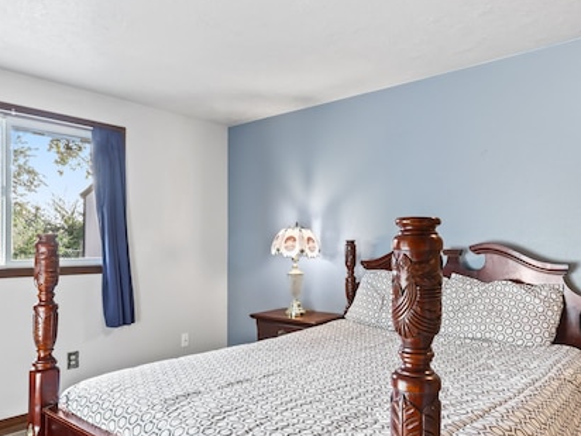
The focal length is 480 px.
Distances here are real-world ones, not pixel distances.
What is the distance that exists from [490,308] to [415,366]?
2.02 m

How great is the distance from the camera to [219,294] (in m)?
4.51

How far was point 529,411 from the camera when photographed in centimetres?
152

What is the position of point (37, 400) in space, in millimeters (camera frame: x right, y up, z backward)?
(-959, -691, -1780)

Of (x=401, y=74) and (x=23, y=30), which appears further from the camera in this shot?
(x=401, y=74)

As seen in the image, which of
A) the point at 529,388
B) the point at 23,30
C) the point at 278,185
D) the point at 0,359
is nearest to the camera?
the point at 529,388

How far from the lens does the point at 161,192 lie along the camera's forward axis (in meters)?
4.04

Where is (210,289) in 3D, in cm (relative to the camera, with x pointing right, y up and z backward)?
(-74, -67, -443)

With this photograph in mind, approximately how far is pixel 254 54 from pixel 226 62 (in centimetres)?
22

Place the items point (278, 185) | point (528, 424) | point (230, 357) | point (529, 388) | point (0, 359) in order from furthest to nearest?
point (278, 185) → point (0, 359) → point (230, 357) → point (529, 388) → point (528, 424)

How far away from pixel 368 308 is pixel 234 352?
3.72ft

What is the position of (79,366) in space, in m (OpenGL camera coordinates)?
(-1.53, -1.08, -3.43)

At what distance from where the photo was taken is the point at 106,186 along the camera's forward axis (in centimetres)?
360

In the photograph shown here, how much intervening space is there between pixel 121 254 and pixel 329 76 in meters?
1.98

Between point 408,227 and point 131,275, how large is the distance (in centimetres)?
328

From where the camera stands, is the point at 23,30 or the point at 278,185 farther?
the point at 278,185

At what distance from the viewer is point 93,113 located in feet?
11.9

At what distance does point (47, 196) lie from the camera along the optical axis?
135 inches

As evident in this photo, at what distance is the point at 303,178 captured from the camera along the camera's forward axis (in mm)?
4003

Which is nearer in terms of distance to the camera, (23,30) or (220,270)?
(23,30)

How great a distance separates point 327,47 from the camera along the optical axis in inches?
112

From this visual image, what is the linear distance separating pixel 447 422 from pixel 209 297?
328cm

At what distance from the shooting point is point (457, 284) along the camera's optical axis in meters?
2.86
